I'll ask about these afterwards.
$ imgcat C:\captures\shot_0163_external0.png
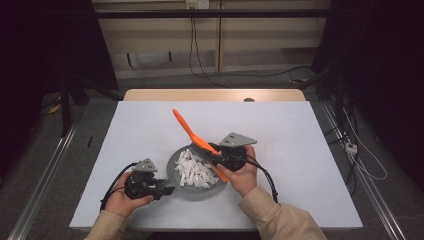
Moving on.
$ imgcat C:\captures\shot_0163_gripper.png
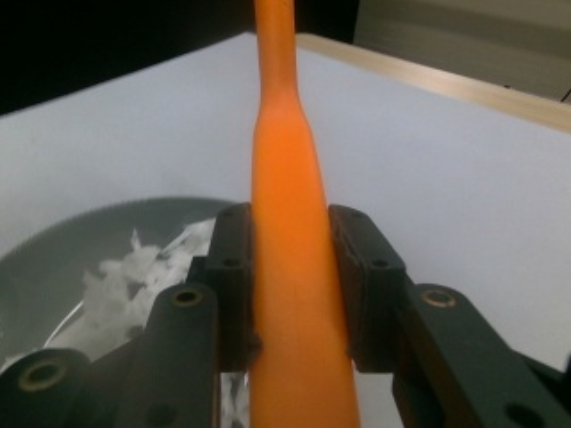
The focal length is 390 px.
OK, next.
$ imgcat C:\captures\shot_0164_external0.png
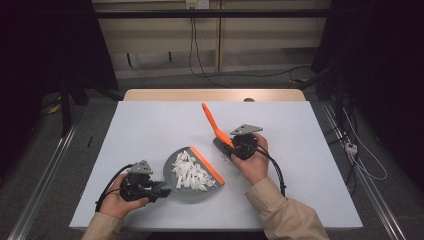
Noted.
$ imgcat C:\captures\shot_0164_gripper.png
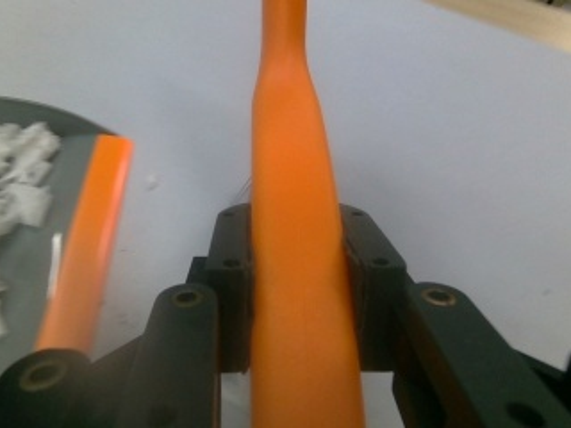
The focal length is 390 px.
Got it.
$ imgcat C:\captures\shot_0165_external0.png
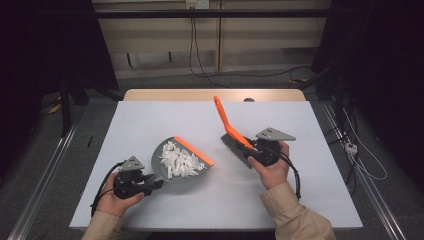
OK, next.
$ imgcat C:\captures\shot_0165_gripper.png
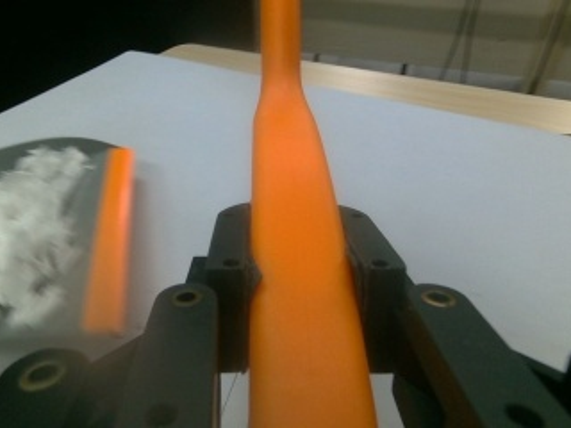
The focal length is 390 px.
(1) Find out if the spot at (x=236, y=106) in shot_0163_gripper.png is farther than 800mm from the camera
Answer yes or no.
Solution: no
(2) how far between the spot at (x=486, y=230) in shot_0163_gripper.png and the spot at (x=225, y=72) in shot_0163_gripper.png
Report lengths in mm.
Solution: The distance separating the spot at (x=486, y=230) in shot_0163_gripper.png and the spot at (x=225, y=72) in shot_0163_gripper.png is roughly 311mm.
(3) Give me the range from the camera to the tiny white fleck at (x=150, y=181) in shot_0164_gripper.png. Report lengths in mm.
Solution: Relative to the camera, the tiny white fleck at (x=150, y=181) in shot_0164_gripper.png sits at a depth of 180mm.
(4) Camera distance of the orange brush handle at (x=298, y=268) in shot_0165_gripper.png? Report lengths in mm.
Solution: The orange brush handle at (x=298, y=268) in shot_0165_gripper.png has a depth from the camera of 87mm.
